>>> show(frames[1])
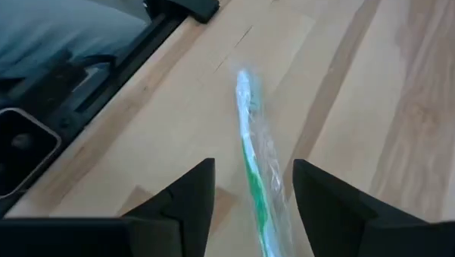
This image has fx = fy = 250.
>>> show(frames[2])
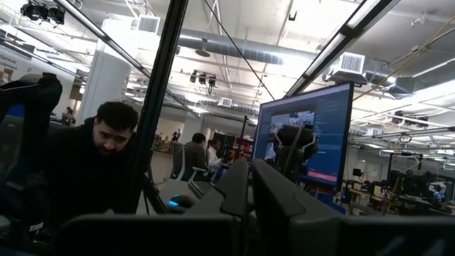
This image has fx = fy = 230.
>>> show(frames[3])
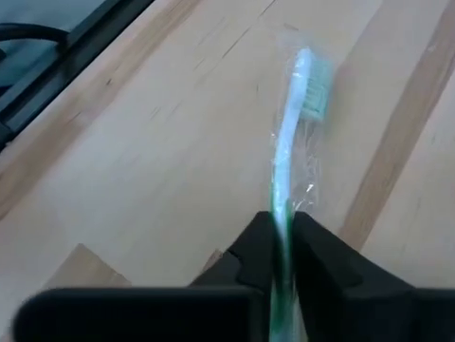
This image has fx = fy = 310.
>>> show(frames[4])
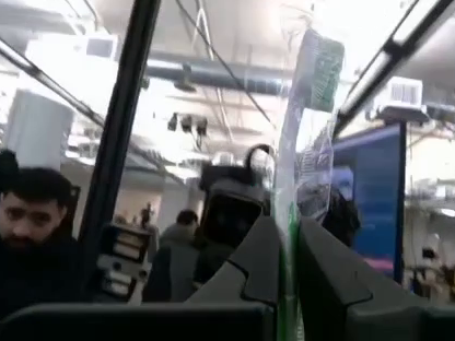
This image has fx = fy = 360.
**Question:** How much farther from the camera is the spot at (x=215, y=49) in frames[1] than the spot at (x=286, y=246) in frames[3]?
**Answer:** 9.8 cm.

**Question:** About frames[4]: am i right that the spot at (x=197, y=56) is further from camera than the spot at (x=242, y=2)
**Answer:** Yep.

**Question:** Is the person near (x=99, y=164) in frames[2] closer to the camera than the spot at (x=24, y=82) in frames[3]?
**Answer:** Nope.

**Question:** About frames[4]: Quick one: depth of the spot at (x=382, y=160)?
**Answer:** 94.1 cm.

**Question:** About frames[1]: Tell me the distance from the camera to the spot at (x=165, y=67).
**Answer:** 18.6 cm.

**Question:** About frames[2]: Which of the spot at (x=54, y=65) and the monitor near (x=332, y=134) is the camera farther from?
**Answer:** The spot at (x=54, y=65).

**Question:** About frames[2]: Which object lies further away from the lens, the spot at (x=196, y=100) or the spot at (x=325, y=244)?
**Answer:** The spot at (x=196, y=100).

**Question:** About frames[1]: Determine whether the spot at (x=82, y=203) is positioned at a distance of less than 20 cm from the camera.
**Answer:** Yep.

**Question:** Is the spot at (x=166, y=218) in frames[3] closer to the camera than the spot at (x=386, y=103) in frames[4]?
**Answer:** Yep.

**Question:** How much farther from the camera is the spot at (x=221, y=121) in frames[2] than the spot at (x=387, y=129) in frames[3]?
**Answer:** 505.5 cm.

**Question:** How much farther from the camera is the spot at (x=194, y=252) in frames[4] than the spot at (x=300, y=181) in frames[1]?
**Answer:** 16.0 cm.

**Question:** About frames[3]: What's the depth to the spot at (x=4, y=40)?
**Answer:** 13.2 cm.

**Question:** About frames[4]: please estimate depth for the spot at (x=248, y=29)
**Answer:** 316.9 cm.

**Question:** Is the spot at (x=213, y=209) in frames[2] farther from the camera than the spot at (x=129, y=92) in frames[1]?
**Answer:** Nope.

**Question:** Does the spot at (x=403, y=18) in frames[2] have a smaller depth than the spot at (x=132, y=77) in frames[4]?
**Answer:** Nope.

